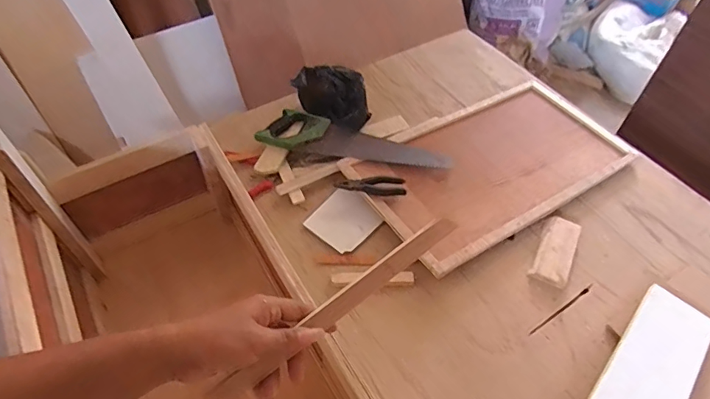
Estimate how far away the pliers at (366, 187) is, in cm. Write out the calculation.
Edges: (335, 186), (403, 186)
Actual size across the view: about 14.3 cm
Size in pixels = 403 - 335 = 68 px
Focal length: about 470 px
Depth = focal length * actual size / size in pixels = 470 * 14.3 / 68 = 98.8 cm
